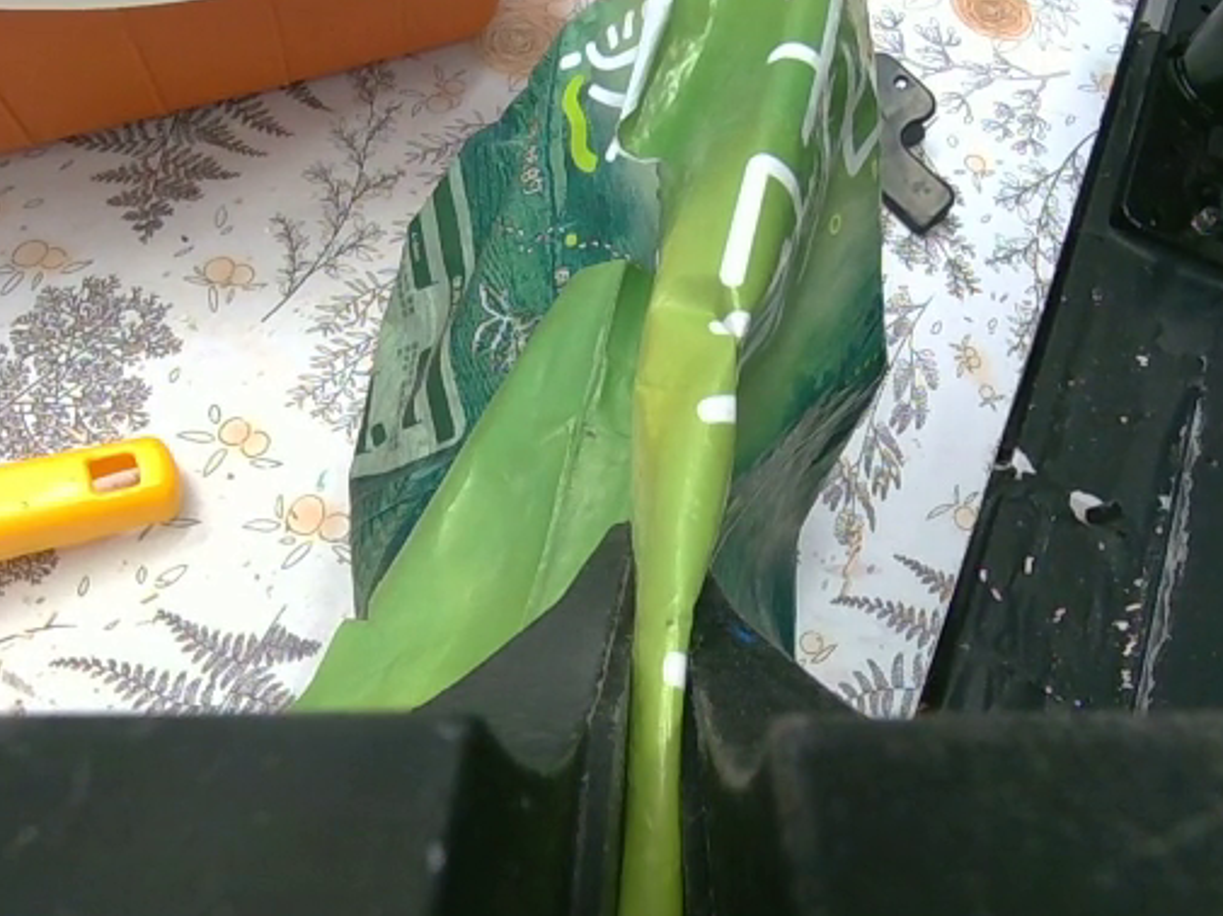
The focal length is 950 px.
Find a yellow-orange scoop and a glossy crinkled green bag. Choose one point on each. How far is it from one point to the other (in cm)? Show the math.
Yellow-orange scoop: pixel (83, 495), depth ~ 25.8 cm
Glossy crinkled green bag: pixel (696, 321), depth ~ 11.0 cm
Difference in the image plane ~ 16.5 cm
Depth difference = 25.8 - 11.0 = 14.8 cm
Straight-line distance = sqrt(difference in the image plane**2 + depth difference**2) = sqrt(16.5**2 + 14.8**2) = 22.2 cm
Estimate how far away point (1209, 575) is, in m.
0.334
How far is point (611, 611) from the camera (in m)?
0.106
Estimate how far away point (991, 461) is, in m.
0.338
